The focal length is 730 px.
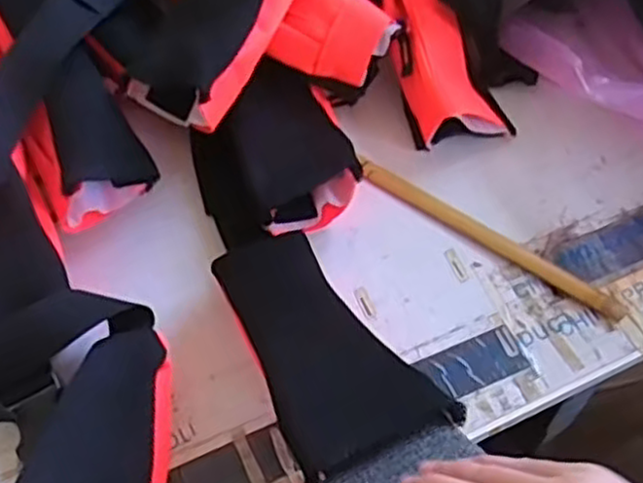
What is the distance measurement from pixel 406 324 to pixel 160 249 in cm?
21.0

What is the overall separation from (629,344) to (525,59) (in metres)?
0.266

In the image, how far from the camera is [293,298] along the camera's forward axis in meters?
0.504

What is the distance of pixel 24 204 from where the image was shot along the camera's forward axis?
0.543 m

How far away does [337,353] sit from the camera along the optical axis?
457 mm

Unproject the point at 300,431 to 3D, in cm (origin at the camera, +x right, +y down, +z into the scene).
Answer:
(-1.2, 10.6, 39.9)

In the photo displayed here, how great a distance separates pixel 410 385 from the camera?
0.436 metres

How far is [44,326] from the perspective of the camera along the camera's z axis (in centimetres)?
53.4

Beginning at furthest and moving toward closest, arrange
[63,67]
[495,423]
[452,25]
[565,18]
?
1. [565,18]
2. [452,25]
3. [63,67]
4. [495,423]

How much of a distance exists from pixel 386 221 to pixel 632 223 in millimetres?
203

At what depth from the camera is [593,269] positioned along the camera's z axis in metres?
0.576

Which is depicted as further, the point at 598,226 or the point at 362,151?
the point at 362,151

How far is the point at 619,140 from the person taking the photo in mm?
630

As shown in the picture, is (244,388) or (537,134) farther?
(537,134)

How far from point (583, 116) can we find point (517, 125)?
0.059 m

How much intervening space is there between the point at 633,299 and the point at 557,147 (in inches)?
6.22

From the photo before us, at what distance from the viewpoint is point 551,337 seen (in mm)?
546

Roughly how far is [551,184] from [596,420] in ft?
2.292

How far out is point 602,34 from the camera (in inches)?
27.02

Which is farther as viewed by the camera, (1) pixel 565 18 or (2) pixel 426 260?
(1) pixel 565 18

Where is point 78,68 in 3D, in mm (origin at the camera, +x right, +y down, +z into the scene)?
(-189, -134, 589)

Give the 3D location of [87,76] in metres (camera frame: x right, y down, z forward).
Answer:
(-0.182, -0.128, 0.588)

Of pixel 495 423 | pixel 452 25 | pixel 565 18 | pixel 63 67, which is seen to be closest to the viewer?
pixel 495 423
